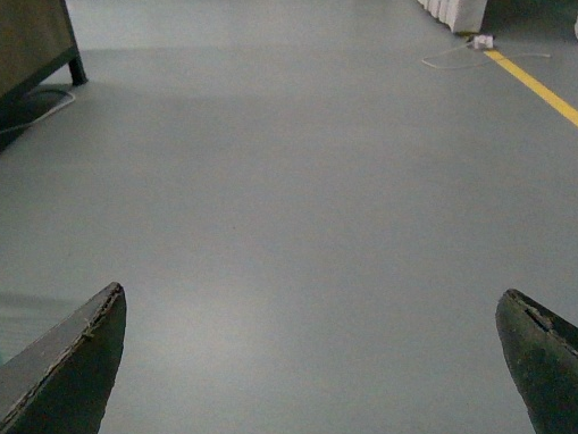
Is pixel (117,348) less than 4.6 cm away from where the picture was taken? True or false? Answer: false
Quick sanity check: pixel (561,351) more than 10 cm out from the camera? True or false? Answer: false
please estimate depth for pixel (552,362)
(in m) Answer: 0.085
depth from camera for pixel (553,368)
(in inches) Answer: 3.3
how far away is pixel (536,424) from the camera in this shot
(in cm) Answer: 9.1
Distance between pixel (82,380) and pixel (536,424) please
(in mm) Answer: 86
